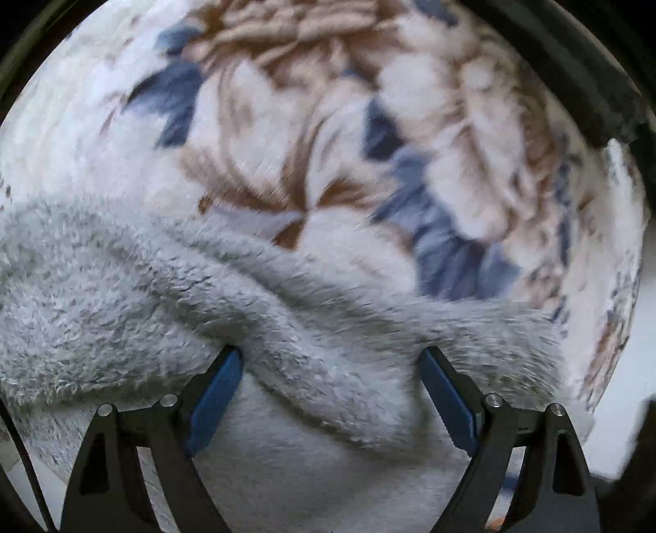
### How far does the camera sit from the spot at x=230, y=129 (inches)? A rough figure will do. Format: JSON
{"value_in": 4}

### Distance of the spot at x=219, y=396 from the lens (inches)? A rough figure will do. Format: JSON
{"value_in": 3}

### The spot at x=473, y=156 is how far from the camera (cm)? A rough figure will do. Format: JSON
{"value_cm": 14}

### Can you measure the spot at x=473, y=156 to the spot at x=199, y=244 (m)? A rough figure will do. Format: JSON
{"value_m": 0.17}

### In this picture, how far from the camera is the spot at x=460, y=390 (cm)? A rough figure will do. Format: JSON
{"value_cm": 7}

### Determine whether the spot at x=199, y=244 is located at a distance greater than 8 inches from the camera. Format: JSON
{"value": false}

